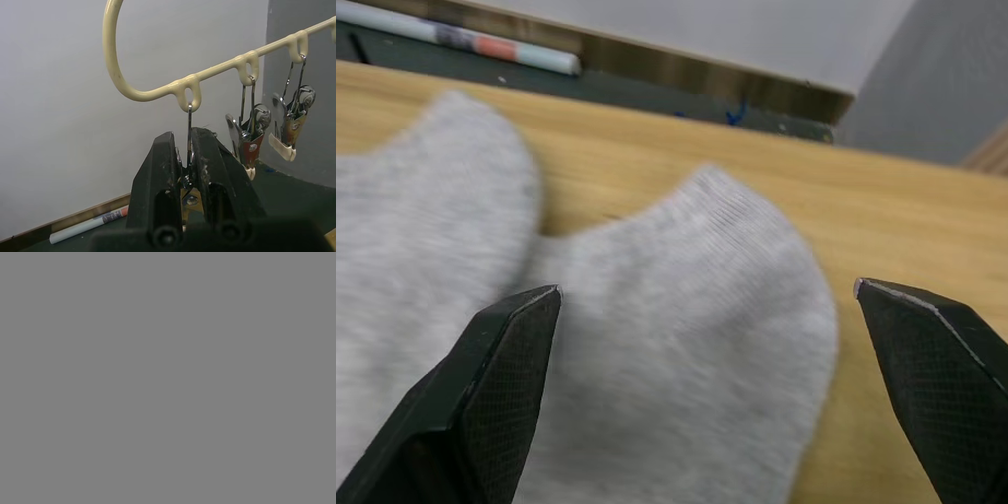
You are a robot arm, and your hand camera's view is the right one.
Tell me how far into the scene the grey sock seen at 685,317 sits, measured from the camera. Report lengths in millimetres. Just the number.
104

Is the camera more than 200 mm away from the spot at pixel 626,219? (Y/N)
N

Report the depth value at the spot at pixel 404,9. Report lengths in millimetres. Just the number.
905

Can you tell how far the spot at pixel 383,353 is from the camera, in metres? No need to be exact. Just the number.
0.09

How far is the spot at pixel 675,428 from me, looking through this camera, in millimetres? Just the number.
93

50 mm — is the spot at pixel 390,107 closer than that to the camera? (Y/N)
N

